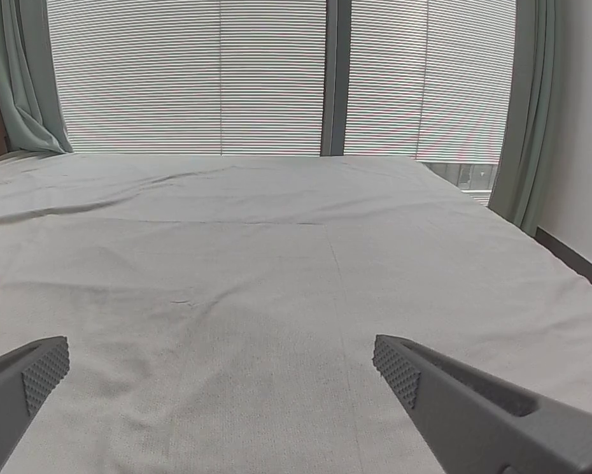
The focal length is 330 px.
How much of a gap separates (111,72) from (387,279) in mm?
1388

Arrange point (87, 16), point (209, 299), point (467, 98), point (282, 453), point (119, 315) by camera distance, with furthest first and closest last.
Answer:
1. point (467, 98)
2. point (87, 16)
3. point (209, 299)
4. point (119, 315)
5. point (282, 453)

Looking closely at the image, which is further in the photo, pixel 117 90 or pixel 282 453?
pixel 117 90

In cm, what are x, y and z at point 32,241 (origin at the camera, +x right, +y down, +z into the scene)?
(-59.2, 3.5, 60.2)

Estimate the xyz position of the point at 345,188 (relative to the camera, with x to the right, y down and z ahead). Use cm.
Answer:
(16.4, -15.2, 107.6)

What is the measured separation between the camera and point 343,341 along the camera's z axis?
0.48 meters

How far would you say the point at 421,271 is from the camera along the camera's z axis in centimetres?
66.5

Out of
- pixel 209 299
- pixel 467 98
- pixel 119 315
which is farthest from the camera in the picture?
pixel 467 98

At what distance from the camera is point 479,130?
154.2 centimetres

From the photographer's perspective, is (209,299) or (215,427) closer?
(215,427)

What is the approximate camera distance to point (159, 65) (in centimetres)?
123.4

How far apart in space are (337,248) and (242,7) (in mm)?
1161

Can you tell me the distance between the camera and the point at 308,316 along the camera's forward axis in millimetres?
526

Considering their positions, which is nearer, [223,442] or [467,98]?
[223,442]

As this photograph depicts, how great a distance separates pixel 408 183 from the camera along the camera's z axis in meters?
1.16

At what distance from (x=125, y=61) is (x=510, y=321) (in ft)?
5.18

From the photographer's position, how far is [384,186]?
3.662 feet

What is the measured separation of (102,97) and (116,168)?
1.428ft

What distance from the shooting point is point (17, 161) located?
1.05 meters

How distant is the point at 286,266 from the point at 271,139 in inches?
38.98

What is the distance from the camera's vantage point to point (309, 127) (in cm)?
151.0

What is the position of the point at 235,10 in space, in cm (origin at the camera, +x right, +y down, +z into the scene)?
(-22.8, -97.8, 120.5)

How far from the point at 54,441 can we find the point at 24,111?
1.44 metres
